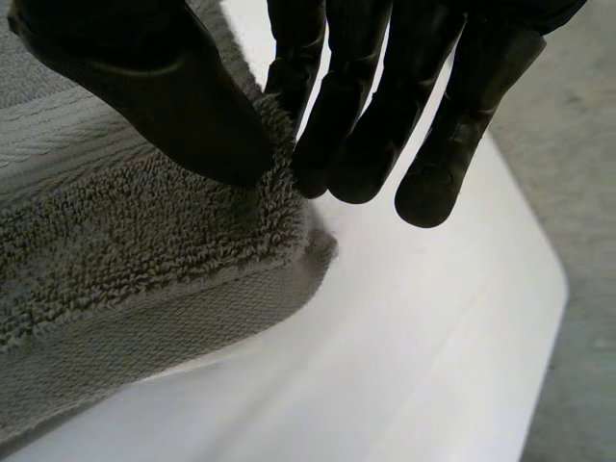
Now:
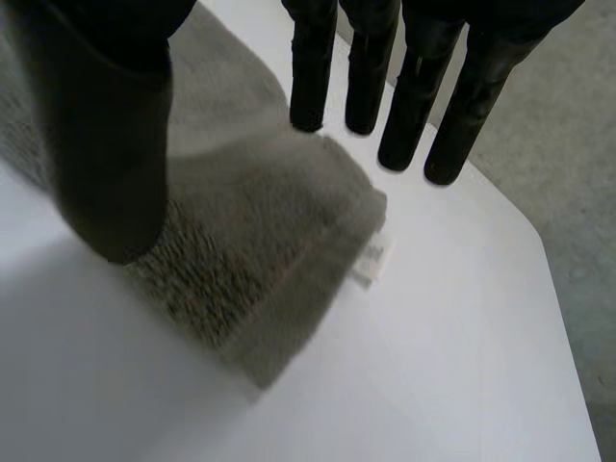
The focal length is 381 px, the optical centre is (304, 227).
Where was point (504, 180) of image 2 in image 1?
[551, 219]
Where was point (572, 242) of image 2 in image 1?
[604, 309]
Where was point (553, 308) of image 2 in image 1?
[531, 382]
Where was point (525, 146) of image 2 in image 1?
[588, 190]
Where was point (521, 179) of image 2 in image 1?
[570, 224]
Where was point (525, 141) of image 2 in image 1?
[590, 185]
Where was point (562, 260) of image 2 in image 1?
[586, 323]
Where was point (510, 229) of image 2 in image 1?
[527, 279]
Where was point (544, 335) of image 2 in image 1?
[495, 412]
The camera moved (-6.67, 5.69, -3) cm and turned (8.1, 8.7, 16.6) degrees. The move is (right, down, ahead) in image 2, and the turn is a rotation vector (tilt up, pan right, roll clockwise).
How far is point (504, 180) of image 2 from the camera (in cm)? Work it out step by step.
Match in image 1: (551, 219)
Lens distortion: small
Without the rotation = (551, 219) rotated by (-8.1, -8.7, -16.6) degrees = (471, 214)
Disparity in y = 214 - 180 = 34 px
Pixels from centre = 214 - 227 = -13 px
Depth = (focal length · move down - pixels from centre · move ahead) / disparity = (381 · 5.69 - (-13) · (-3)) / 34 = (2167.89 - 39) / 34 = 2128.89 / 34 = 62.6 cm
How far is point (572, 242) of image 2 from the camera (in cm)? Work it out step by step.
Match in image 1: (604, 309)
Lens distortion: small
Without the rotation = (604, 309) rotated by (-8.1, -8.7, -16.6) degrees = (543, 279)
Disparity in y = 279 - 242 = 37 px
Pixels from centre = 279 - 227 = 52 px
Depth = (focal length · move down - pixels from centre · move ahead) / disparity = (381 · 5.69 - 52 · (-3)) / 37 = (2167.89 - (-156)) / 37 = 2323.89 / 37 = 62.8 cm
